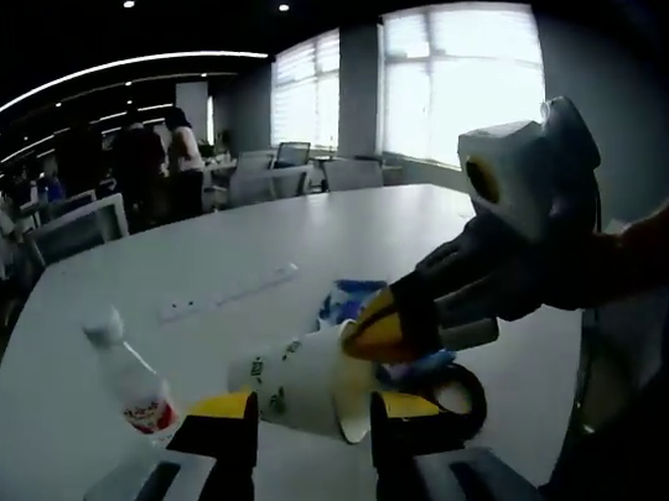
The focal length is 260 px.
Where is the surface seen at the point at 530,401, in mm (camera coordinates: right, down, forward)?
(278, 201, 244)

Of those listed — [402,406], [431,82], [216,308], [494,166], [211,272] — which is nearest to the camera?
[402,406]

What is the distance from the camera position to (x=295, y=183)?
1216 millimetres

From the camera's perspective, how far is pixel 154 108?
3.899 metres

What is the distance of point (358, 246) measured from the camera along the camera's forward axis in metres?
0.687

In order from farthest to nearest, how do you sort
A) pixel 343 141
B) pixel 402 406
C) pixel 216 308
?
pixel 343 141 → pixel 216 308 → pixel 402 406

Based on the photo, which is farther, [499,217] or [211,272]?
[211,272]

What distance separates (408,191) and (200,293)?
123.7 centimetres

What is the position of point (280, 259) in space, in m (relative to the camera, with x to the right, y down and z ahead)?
(-0.126, 0.020, 0.607)

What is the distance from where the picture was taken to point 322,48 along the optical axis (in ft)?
10.479

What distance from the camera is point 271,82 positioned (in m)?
4.243

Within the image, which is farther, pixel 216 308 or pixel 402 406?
pixel 216 308

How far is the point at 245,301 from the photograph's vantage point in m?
0.454

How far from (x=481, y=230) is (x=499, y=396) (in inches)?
10.45

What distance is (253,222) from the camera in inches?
33.67

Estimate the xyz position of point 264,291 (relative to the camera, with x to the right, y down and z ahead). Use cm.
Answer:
(-13.3, 7.7, 48.4)

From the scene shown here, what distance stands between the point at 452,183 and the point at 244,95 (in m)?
5.021

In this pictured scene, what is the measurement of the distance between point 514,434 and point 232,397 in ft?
1.087

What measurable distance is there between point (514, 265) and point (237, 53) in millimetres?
5479

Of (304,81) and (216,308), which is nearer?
(216,308)

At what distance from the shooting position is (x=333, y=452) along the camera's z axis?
21.4 centimetres

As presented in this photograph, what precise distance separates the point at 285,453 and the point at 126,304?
0.442m

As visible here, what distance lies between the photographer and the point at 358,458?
0.207 metres
